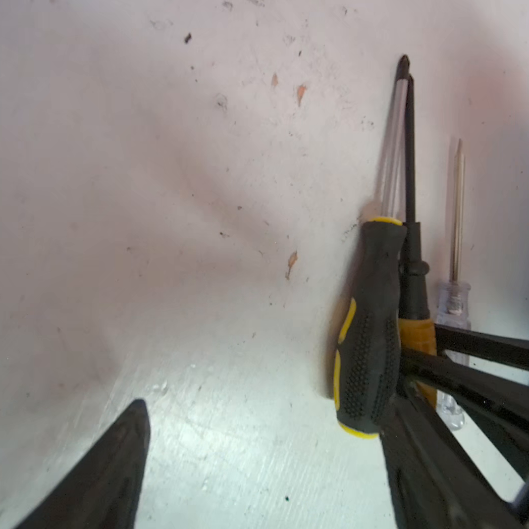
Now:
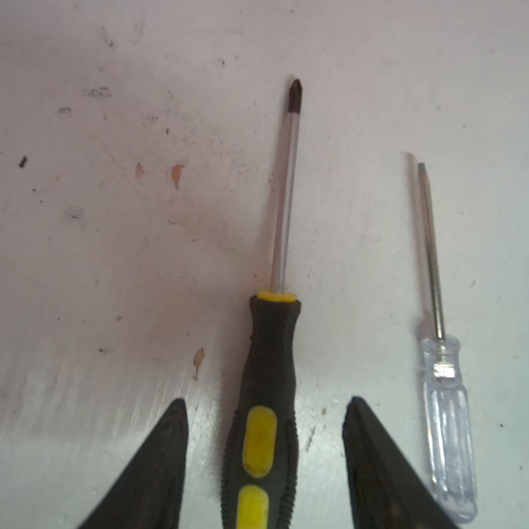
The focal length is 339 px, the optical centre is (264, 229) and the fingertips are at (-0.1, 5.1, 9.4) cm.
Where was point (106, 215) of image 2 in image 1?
[244, 111]
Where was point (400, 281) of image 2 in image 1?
[433, 232]
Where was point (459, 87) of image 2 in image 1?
[483, 91]
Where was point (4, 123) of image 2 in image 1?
out of view
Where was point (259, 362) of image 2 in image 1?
[369, 275]
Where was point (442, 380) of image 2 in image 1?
[453, 314]
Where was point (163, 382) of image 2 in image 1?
[263, 275]
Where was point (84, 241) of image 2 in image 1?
[224, 128]
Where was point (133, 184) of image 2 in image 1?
[268, 90]
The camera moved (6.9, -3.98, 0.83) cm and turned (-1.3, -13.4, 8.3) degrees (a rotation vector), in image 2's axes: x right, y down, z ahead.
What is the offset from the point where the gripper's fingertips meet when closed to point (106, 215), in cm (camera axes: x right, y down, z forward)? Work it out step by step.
Same point in image 1: (244, 111)
Lens distortion: small
Without the rotation = (244, 111) rotated by (1.3, 13.4, -8.3) degrees = (306, 100)
Disparity in x = 306 - 106 = 200 px
Pixels from centre = 306 - 264 = 42 px
Depth = (focal length · move right - pixels from centre · move ahead) / disparity = (339 · 6.9 - 42 · 0.83) / 200 = (2339.1 - 34.86) / 200 = 2304.24 / 200 = 11.5 cm
Right of the camera = (x - centre x) · depth / focal length = (106 - 264) · 11.5 / 339 = -5.4 cm
Down from the camera = (y - centre y) · depth / focal length = (215 - 229) · 11.5 / 339 = -0.5 cm
Offset = (right, down, depth) - fingertips = (-5.4, -0.5, 11.5) - (-0.1, 5.1, 9.4) = (-5.3, -5.6, 2.1) cm
Between the fingers? no
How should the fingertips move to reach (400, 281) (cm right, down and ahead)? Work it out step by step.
Same point in image 1: (433, 232)
Lens distortion: small
Without the rotation = (433, 232) rotated by (1.3, 13.4, -8.3) degrees = (545, 189)
Disparity in x = 545 - 400 = 145 px
Pixels from centre = 545 - 264 = 281 px
Depth = (focal length · move right - pixels from centre · move ahead) / disparity = (339 · 6.9 - 281 · 0.83) / 145 = (2339.1 - 233.23) / 145 = 2105.87 / 145 = 14.5 cm
Right of the camera = (x - centre x) · depth / focal length = (400 - 264) · 14.5 / 339 = 5.8 cm
Down from the camera = (y - centre y) · depth / focal length = (281 - 229) · 14.5 / 339 = 2.2 cm
Offset = (right, down, depth) - fingertips = (5.8, 2.2, 14.5) - (-0.1, 5.1, 9.4) = (5.9, -2.9, 5.1) cm
Between the fingers? no
